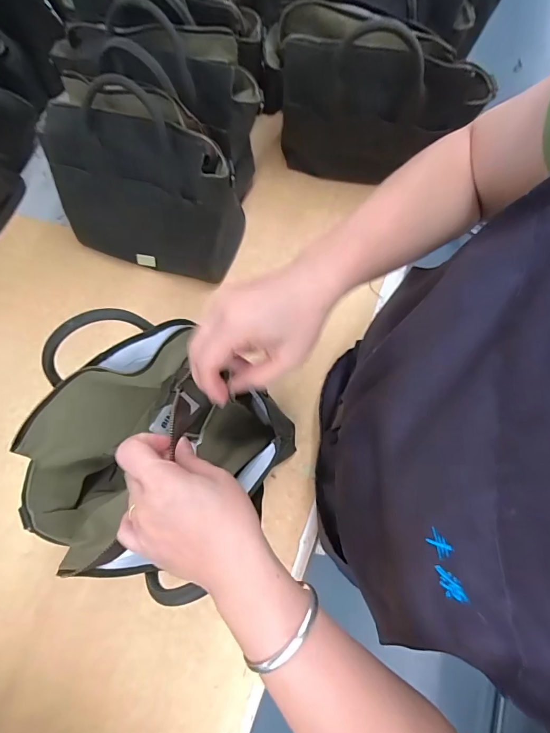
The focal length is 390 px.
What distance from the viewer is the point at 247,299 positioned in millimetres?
278

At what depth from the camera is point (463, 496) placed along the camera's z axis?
203 millimetres

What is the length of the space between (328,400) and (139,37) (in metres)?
0.52

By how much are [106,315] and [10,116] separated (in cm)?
48.4

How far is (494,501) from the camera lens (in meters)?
0.18

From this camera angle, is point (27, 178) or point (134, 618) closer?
point (134, 618)

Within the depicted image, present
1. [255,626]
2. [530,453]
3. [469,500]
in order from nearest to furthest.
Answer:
[530,453]
[469,500]
[255,626]

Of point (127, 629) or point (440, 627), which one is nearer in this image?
point (440, 627)

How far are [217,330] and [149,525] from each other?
0.14 m

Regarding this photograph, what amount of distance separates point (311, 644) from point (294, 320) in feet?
0.67

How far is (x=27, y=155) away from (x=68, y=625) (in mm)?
718

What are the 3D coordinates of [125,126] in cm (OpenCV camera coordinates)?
(-18.4, -29.3, 47.9)

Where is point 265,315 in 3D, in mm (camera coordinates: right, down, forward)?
(-7, -35, 274)

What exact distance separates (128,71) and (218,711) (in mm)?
757

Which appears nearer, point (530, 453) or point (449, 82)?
point (530, 453)

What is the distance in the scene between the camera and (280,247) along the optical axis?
619 millimetres

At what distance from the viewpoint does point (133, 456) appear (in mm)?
264

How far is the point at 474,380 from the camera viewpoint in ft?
0.68

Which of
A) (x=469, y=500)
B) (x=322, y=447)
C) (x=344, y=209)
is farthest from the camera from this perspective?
(x=344, y=209)

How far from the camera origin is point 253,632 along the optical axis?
23.1 cm

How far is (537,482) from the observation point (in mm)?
165

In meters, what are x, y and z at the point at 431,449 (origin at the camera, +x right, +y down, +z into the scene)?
(0.091, 0.048, 0.230)

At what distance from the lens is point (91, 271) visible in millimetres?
609
